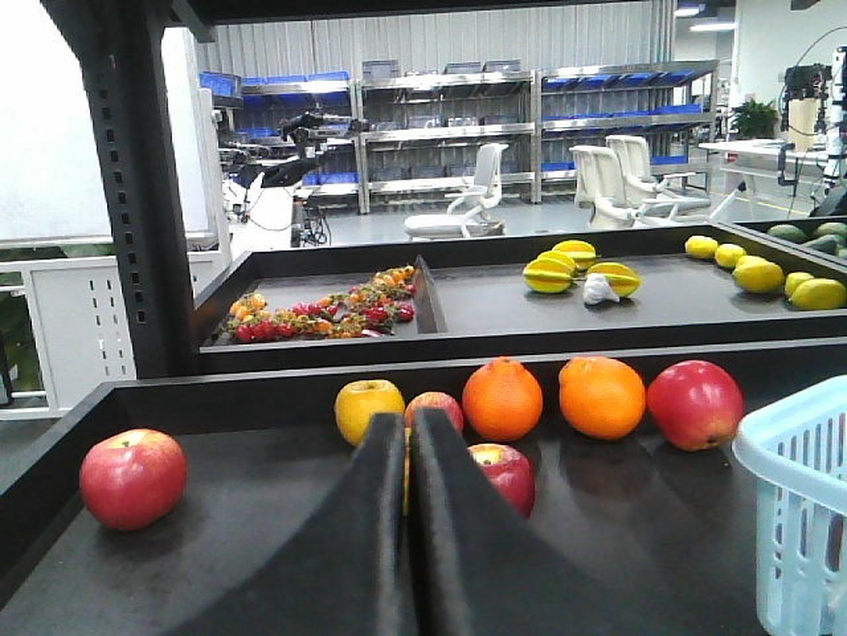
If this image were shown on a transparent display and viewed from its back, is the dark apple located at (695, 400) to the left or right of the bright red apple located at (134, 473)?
left
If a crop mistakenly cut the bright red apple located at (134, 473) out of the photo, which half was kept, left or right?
right
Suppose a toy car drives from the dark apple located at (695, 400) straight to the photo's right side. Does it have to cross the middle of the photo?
no
